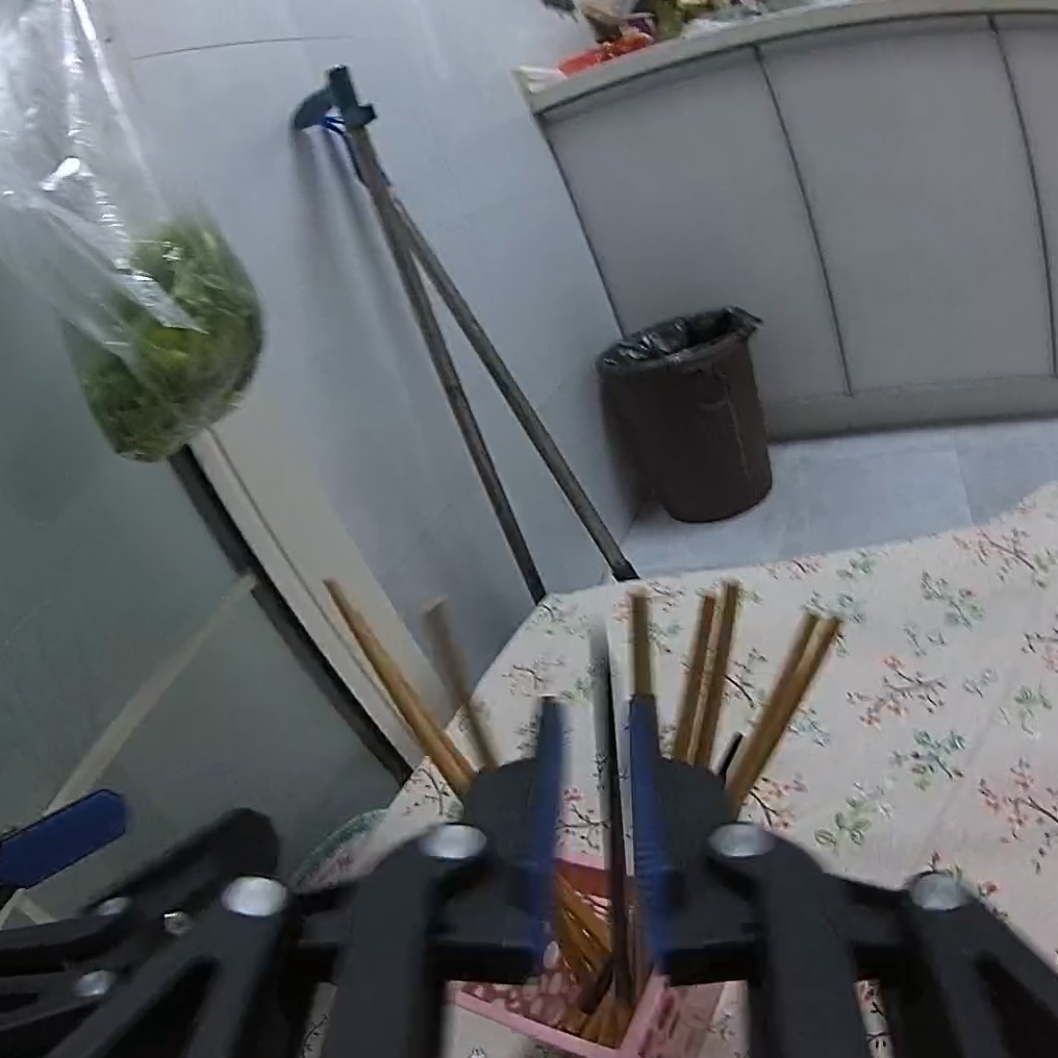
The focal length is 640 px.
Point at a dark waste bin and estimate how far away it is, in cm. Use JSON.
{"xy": [682, 397], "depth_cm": 94.6}
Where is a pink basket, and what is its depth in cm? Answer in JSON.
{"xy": [658, 1050], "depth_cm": 18.5}
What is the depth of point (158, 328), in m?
0.195
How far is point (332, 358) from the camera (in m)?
0.581
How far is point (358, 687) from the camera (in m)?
0.443
